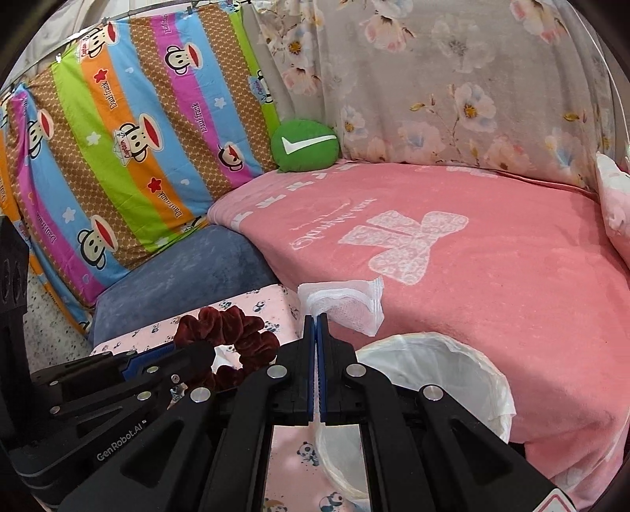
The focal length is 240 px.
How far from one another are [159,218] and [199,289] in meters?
0.430

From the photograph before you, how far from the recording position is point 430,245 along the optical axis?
43.5 cm

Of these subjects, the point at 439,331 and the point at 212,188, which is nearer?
the point at 439,331

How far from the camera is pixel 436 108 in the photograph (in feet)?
2.124

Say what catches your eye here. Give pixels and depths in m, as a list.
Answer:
- bin (453,370): 0.303 m

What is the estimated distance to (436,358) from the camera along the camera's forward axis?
0.318 meters

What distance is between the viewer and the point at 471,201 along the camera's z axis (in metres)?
0.526

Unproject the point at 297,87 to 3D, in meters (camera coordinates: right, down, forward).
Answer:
(-0.093, -0.876, 0.971)

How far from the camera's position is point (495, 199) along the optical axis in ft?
1.654

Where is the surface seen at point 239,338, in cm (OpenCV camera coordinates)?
(-5.4, 5.2, 16.2)

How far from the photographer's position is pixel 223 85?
84.4 cm

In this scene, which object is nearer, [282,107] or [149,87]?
[149,87]

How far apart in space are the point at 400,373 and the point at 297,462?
0.711 ft

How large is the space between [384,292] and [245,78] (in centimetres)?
117.4

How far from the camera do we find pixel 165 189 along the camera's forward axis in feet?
2.801

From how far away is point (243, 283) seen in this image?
824 millimetres

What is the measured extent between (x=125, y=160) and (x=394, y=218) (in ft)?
3.262

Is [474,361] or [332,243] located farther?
[332,243]
